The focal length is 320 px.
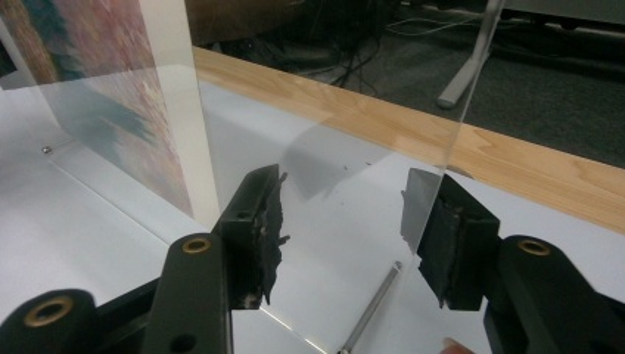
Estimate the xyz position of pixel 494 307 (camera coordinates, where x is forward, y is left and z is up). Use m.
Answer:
(0.071, -0.041, -0.029)

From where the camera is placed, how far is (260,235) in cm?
7.8

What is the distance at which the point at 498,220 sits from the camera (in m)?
0.072

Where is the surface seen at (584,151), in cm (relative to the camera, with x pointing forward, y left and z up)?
(104.5, -90.0, 8.8)

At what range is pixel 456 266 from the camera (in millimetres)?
77

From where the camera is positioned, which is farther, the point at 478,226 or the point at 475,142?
the point at 475,142

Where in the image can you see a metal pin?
(369, 310)

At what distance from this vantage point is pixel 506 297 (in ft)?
0.220

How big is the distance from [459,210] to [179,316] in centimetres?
6.4

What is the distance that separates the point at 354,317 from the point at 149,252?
0.145 metres

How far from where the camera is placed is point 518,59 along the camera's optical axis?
56.16 inches

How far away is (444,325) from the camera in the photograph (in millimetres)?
175

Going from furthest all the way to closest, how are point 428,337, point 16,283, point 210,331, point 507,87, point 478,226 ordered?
point 507,87, point 16,283, point 428,337, point 478,226, point 210,331

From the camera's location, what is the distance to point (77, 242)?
23.3cm

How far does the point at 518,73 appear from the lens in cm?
136.3

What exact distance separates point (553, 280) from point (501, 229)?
172 millimetres

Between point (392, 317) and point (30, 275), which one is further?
point (30, 275)
